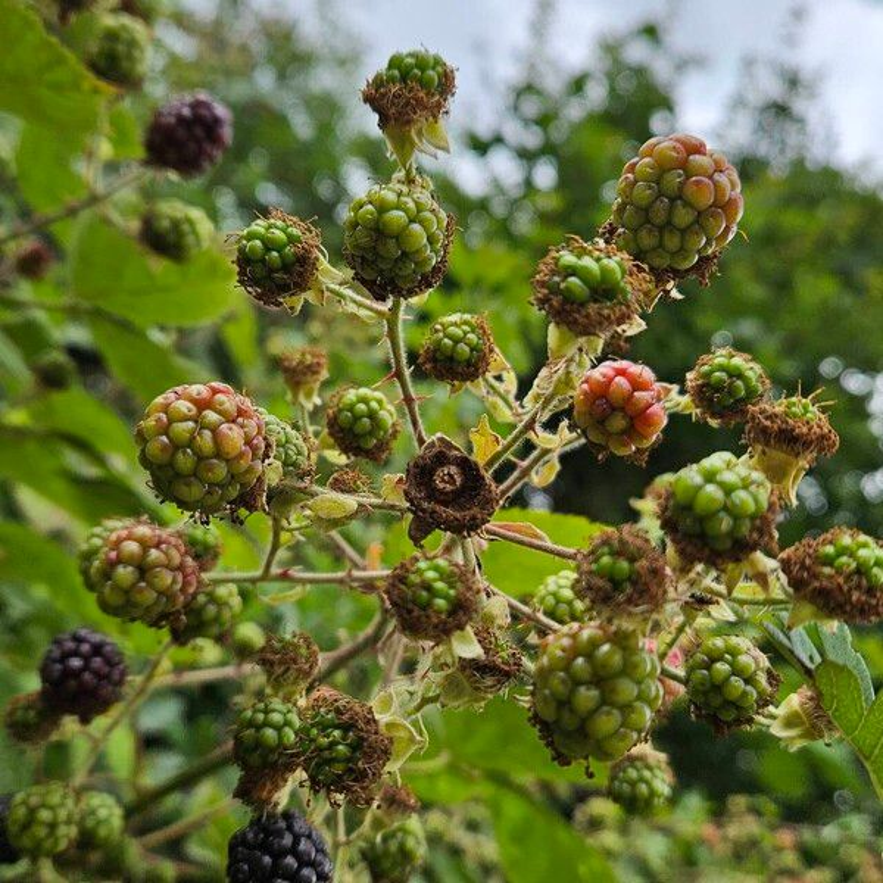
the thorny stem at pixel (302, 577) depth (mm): 246
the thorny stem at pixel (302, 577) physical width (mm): 2
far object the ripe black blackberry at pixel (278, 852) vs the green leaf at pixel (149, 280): green leaf
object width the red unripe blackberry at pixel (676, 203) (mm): 20
